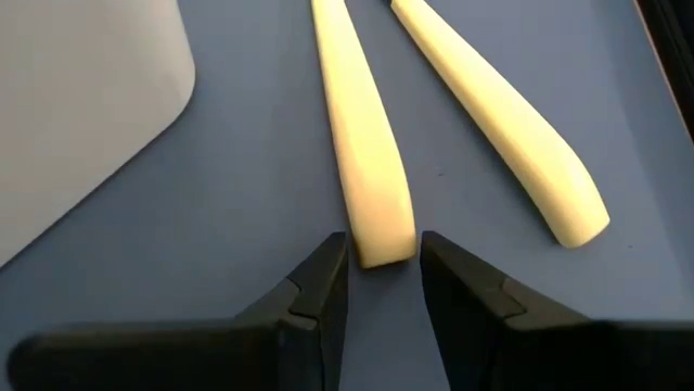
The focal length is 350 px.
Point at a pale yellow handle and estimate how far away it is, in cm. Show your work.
Pixel: (538, 155)
Edge pixels: (481, 127), (522, 97)
Apparent size = sqrt((522 - 481)**2 + (127 - 97)**2) = 51 px
Actual size ~ 1.7 cm
Distance from the camera = focal length * actual size / apparent size = 350 * 1.7 / 51 = 11.7 cm
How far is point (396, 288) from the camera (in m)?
0.11
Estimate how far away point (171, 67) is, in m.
0.10
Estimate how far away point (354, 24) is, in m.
0.14
